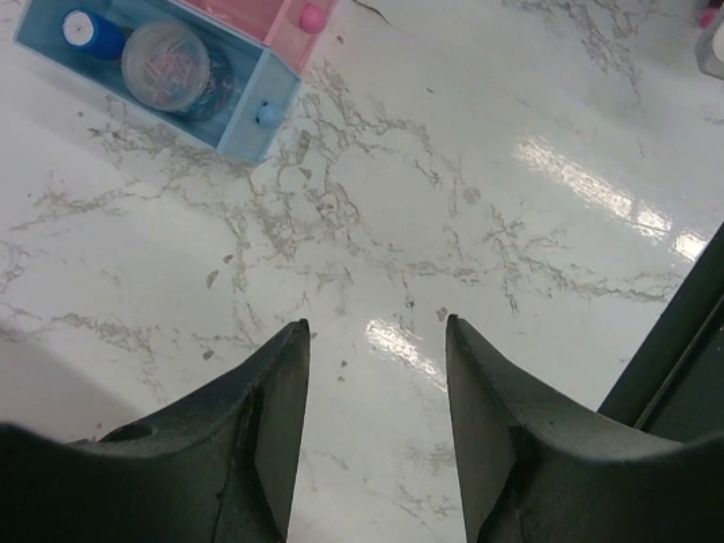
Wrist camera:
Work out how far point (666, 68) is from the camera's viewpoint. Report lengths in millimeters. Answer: 374 mm
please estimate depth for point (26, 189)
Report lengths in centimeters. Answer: 44.2 cm
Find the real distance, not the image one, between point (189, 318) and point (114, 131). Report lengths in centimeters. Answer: 16.2 cm
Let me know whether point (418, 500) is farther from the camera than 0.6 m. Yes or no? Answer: no
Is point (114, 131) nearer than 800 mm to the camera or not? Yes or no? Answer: yes
